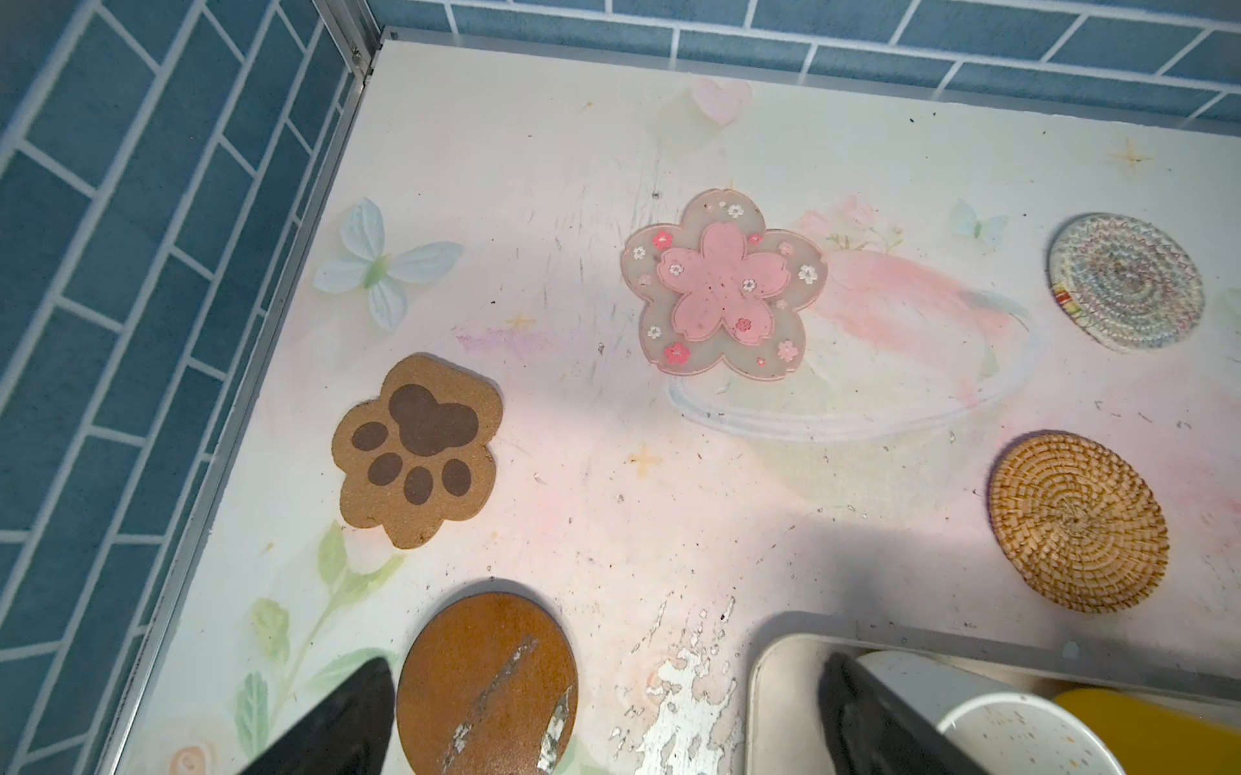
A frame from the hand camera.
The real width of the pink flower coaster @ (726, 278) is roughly 15.1 cm.
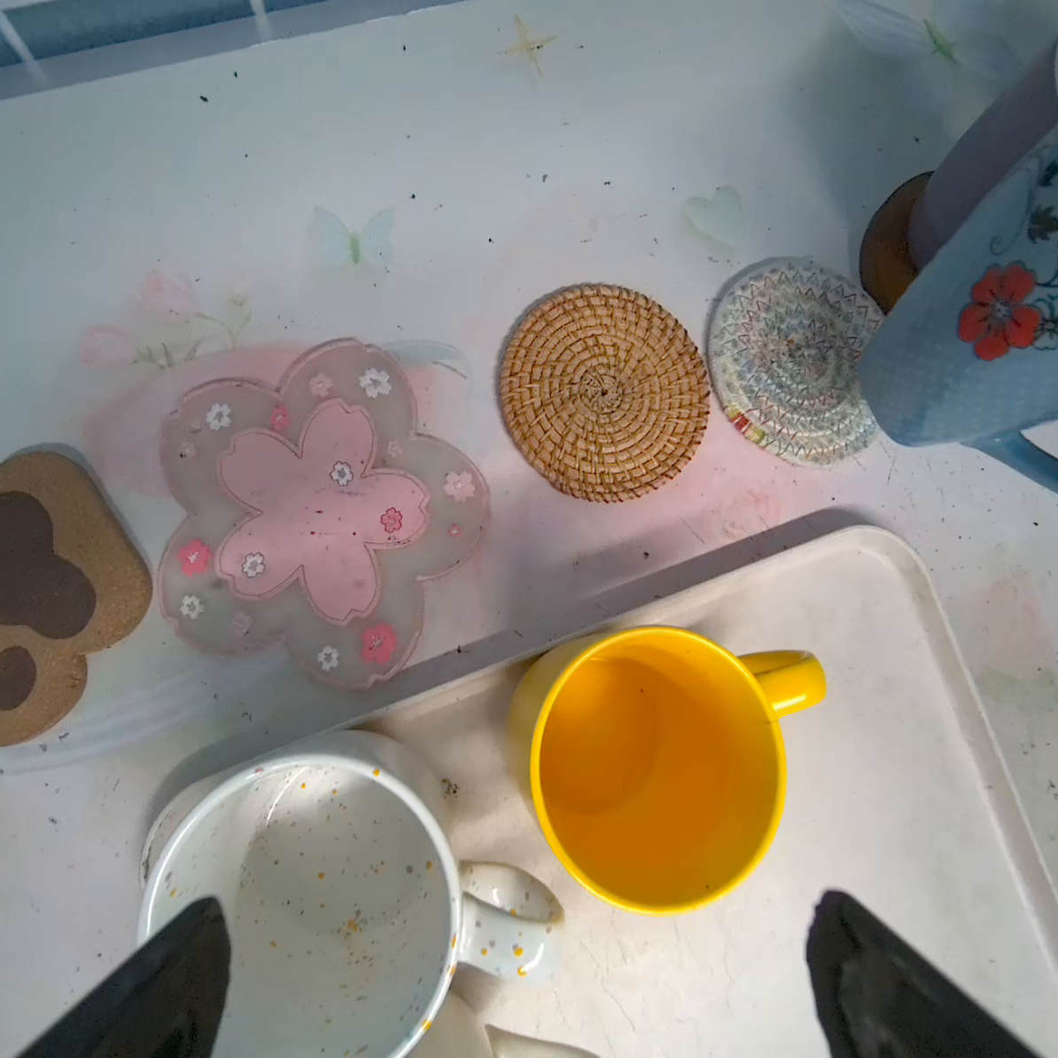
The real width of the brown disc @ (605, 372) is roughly 10.6 cm.
